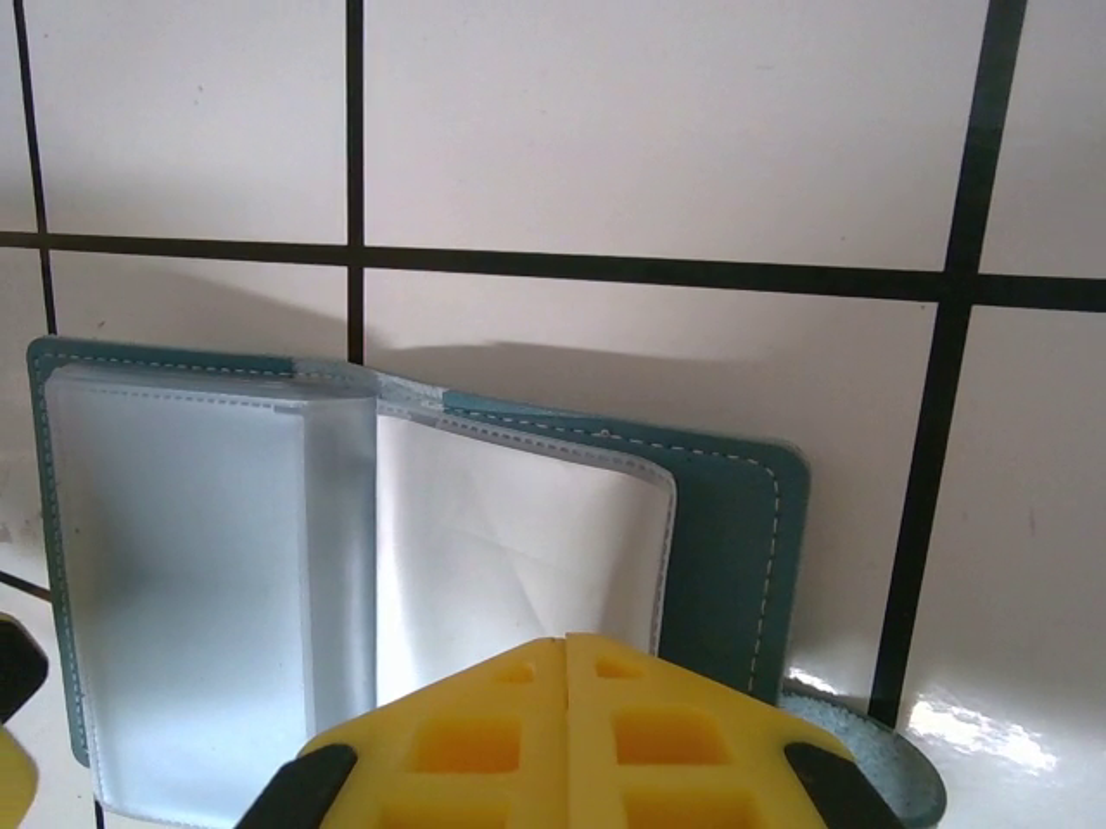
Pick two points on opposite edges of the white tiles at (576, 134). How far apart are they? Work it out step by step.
True size ≈ 9.4 cm
Opposite edges: (367, 134), (963, 134)
Apparent size = 963 − 367 = 596 px
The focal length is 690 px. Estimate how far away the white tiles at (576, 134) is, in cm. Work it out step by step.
Depth = focal length × true size ÷ apparent size = 690 × 9.4 ÷ 596 = 10.9 cm
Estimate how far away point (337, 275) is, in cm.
13.1
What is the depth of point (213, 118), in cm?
13.8
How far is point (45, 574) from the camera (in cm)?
19.4
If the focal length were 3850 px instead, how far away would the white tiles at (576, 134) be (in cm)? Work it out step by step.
Depth = focal length × true size ÷ apparent size = 3850 × 9.4 ÷ 596 = 60.7 cm
